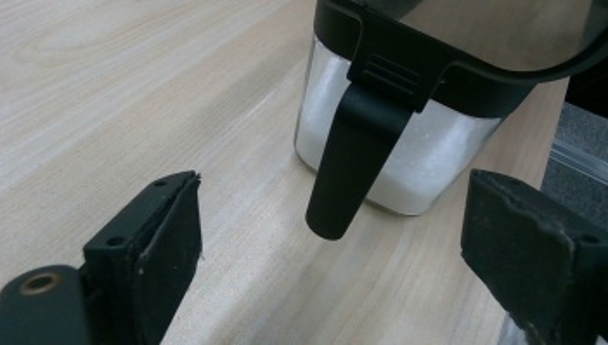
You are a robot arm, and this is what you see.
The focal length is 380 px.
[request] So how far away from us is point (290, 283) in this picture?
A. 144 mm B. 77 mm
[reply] A.
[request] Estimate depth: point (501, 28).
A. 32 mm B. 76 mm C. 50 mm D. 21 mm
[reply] B.
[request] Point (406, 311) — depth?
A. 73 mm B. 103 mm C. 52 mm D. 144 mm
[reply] D.
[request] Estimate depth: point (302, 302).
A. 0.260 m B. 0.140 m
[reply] B.
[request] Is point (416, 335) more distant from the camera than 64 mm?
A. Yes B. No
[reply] A.
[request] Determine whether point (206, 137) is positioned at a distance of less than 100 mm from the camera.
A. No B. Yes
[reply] A.
